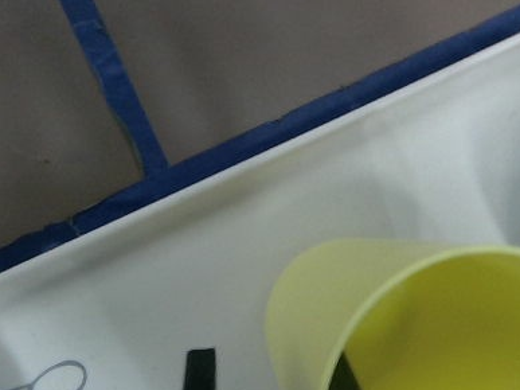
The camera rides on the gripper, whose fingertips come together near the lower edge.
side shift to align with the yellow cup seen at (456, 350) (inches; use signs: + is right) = 2.5
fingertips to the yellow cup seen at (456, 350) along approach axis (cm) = 3.7
